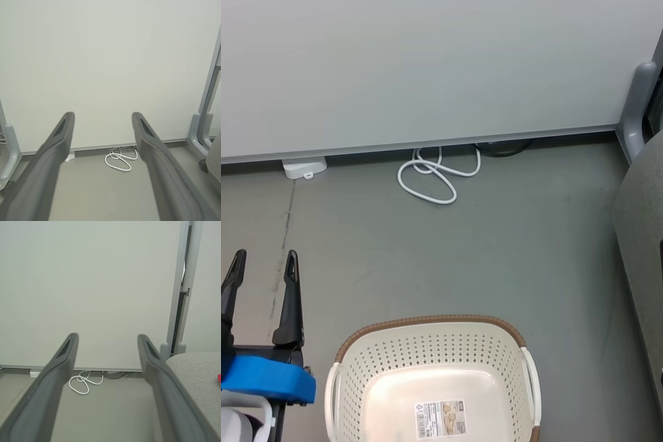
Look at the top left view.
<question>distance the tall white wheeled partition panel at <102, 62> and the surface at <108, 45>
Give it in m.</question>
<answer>0.069 m</answer>
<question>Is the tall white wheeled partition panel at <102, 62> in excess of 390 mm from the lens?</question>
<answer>Yes</answer>
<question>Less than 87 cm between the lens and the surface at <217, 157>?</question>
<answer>Yes</answer>
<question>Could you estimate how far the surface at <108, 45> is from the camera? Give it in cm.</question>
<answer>59.8 cm</answer>
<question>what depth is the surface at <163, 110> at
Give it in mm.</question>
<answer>772 mm</answer>
